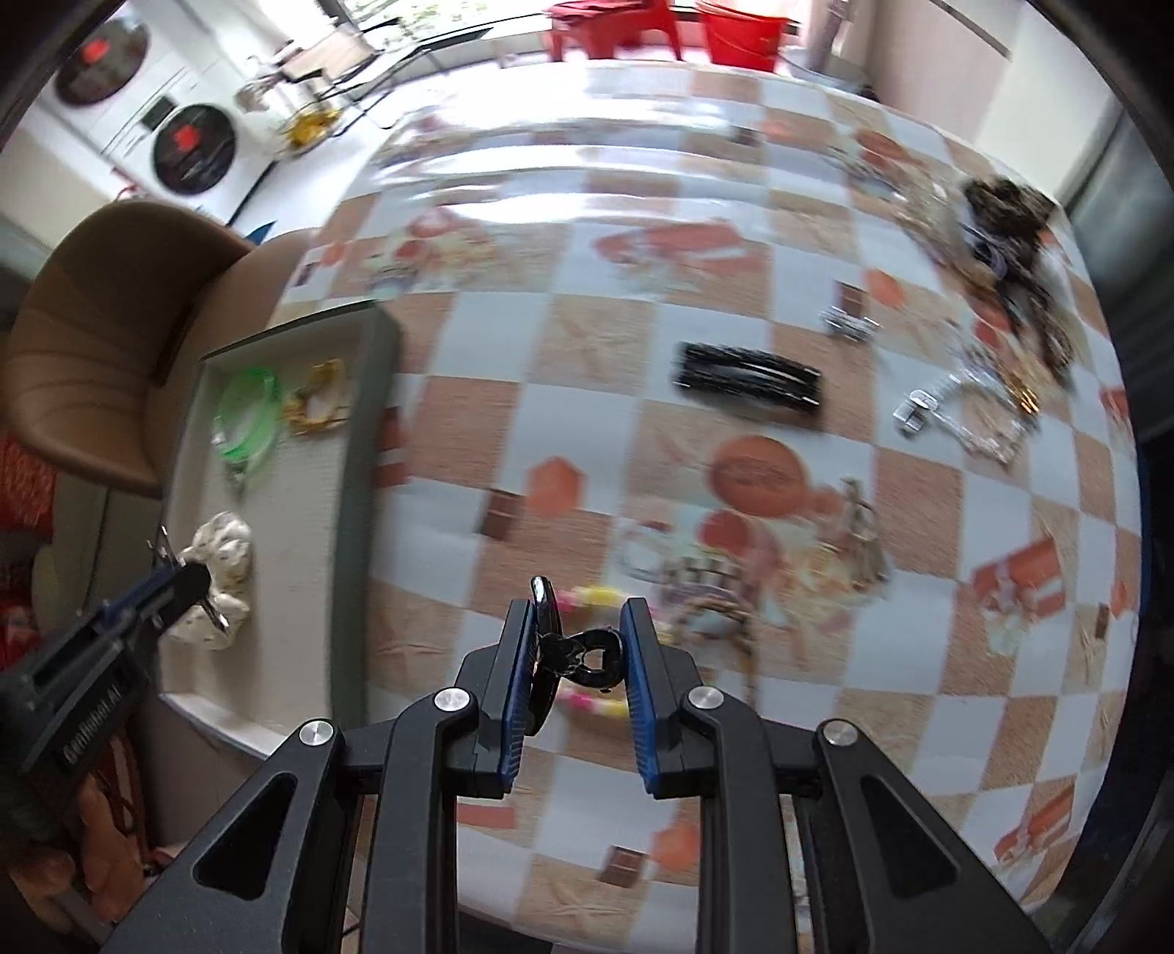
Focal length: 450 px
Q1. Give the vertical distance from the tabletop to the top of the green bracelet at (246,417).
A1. 0.025 m

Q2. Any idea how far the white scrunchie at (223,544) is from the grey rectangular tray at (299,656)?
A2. 0.096 m

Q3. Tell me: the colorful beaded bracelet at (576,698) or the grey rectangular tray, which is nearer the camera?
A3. the colorful beaded bracelet

